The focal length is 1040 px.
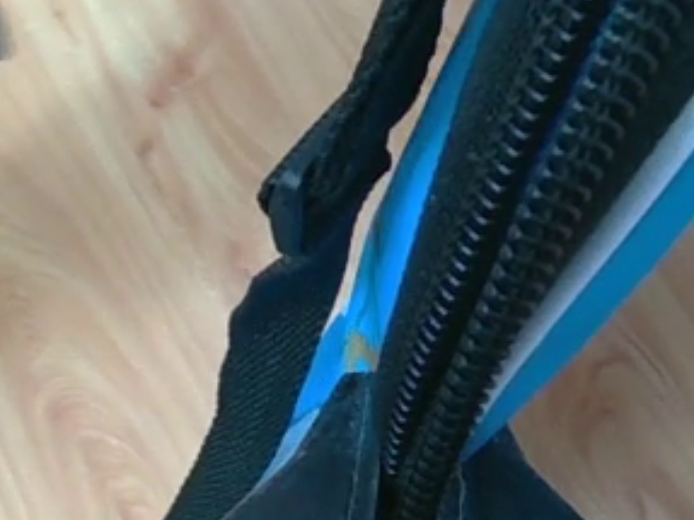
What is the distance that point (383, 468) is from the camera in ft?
0.328

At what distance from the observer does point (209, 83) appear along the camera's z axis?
1.369 ft

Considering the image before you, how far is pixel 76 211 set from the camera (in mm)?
442

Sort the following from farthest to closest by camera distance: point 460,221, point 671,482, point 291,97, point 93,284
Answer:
1. point 93,284
2. point 291,97
3. point 671,482
4. point 460,221

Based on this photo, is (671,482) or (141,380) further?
(141,380)

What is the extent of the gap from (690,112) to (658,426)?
10.61 inches

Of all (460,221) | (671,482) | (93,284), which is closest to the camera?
(460,221)

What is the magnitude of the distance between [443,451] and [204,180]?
0.330m

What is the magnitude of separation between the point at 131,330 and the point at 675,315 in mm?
215

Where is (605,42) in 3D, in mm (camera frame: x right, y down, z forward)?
(20, -17, 79)

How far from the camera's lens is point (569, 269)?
3.60 inches

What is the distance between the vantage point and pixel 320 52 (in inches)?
15.57

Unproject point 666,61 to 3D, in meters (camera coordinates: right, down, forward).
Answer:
(0.025, -0.016, 0.080)

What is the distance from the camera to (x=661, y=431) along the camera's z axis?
334 millimetres

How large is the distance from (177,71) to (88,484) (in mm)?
173

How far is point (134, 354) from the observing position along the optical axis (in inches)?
16.75

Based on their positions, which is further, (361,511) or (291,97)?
(291,97)

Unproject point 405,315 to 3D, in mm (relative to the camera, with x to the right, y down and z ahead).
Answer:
(6, 5, 96)

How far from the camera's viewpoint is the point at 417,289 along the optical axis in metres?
0.095

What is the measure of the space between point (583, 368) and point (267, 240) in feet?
0.429

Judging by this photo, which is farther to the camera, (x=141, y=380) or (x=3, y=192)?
(x=3, y=192)

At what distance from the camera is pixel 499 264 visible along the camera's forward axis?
89 millimetres

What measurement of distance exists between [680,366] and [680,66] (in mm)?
270
